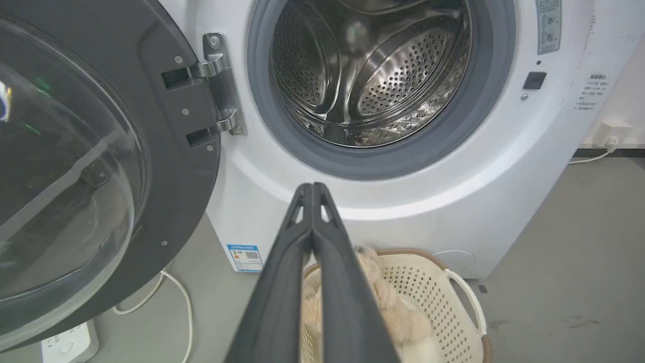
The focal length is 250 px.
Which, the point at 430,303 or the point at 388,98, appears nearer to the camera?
the point at 430,303

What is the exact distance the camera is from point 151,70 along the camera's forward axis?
0.249 metres

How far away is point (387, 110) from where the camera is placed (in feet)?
2.210

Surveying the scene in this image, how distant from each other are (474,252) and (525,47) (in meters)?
0.390

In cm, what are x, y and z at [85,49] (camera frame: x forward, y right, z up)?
(20.9, -20.9, 11.3)

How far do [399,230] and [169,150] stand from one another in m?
0.401

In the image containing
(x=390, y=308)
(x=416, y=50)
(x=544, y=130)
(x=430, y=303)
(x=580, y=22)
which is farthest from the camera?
(x=416, y=50)

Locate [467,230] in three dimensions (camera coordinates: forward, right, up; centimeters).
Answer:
(45.8, 28.0, -10.4)

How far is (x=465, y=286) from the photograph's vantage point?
16.19 inches

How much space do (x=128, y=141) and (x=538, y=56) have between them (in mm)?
492

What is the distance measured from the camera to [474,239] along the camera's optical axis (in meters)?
0.473

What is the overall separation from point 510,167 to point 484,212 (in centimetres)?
9.7

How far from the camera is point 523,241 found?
0.664m

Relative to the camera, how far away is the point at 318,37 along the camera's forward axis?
24.40 inches

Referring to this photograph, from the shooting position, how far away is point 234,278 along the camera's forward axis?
630 millimetres

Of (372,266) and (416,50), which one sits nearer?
(372,266)

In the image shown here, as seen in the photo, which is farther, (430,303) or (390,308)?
(430,303)

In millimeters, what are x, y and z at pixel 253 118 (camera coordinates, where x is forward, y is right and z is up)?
(371, -99, 86)

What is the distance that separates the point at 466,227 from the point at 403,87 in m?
0.426

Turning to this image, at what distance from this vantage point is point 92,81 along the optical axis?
223 mm

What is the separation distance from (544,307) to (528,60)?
0.564 meters

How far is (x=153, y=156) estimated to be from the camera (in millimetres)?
286

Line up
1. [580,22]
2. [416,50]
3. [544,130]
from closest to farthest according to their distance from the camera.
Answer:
[580,22] → [544,130] → [416,50]
